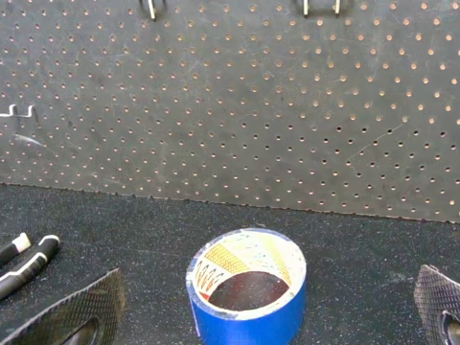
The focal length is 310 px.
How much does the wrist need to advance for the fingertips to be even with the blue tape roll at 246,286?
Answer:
The blue tape roll at 246,286 is 12.7 cm ahead.
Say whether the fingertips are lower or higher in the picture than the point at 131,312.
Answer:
In the picture, the fingertips appear higher than the point at 131,312.
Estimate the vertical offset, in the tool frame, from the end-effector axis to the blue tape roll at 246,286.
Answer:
Go 14.7 cm down.
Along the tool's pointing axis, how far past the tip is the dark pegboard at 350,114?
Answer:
Close to 24.0 cm.
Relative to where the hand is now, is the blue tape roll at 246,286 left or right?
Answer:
Left, judging by the image.
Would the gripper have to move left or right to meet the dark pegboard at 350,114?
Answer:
Easy: right.
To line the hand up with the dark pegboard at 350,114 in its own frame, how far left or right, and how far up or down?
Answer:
Move the gripper 7.7 cm right and 2.3 cm down.
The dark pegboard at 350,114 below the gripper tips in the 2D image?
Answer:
No.
